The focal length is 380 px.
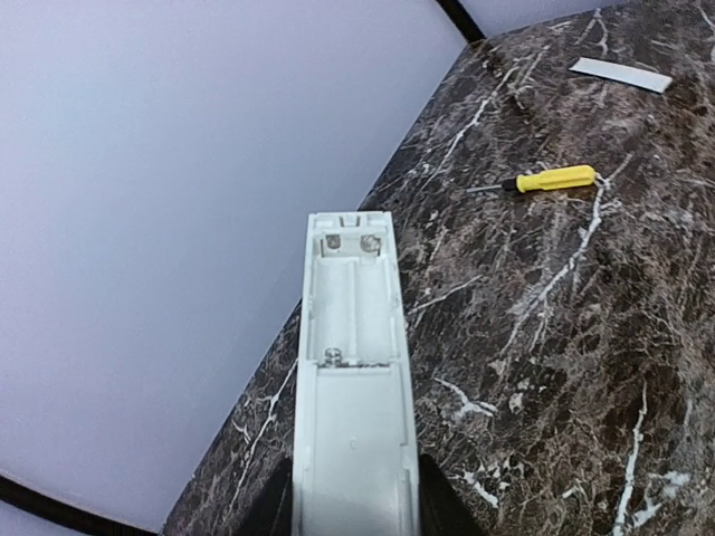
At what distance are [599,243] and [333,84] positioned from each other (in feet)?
1.573

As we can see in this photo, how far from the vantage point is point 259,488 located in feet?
1.302

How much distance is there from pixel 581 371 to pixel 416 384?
0.150 metres

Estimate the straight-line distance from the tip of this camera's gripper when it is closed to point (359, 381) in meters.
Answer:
0.026

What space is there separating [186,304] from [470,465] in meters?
0.430

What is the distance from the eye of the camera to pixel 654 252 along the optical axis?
0.230 m

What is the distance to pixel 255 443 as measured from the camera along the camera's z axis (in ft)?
1.476

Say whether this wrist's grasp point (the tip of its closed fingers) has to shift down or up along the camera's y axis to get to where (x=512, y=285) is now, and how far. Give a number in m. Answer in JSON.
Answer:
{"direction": "up", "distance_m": 0.040}

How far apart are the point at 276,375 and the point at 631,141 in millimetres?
508

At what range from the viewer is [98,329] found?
1.487 ft

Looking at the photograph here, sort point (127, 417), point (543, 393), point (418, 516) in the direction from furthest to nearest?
point (127, 417), point (543, 393), point (418, 516)

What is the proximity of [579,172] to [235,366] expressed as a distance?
52.8 centimetres

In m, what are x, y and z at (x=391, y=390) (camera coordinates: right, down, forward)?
(0.011, 0.030, 0.091)

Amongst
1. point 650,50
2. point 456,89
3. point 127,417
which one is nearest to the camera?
point 650,50

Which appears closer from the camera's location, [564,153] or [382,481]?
[382,481]

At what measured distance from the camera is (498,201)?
0.386 m

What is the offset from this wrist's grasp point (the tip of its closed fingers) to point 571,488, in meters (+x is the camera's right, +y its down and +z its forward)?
(0.142, 0.088, 0.099)

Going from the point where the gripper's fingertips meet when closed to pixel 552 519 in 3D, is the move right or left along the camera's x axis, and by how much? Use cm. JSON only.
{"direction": "right", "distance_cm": 13.0}

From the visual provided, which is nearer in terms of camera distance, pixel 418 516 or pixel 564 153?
pixel 418 516

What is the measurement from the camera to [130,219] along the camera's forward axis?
45.9cm

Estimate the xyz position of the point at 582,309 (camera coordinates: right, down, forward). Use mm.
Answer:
(180, 31, 256)

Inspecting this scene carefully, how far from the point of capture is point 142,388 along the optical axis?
1.623 ft

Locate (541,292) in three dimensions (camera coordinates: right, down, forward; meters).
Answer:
(0.162, 0.019, 0.294)

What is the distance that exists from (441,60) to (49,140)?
709 mm

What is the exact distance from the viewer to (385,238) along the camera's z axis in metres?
0.126

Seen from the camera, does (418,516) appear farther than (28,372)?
No

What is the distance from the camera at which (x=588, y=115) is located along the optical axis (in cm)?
34.8
